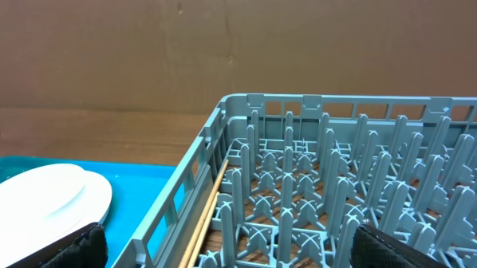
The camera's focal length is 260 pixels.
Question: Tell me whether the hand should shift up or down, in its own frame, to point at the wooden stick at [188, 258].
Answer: down

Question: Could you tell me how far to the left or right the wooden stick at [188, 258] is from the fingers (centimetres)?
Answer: left by 4.0

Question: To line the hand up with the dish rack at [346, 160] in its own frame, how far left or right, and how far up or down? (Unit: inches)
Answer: right by 7.6 and down by 5.2

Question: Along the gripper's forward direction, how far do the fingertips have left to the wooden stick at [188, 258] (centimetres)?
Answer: 11.4

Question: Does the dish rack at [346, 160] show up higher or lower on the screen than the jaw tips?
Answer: higher

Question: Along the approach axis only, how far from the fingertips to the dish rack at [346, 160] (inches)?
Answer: 11.9

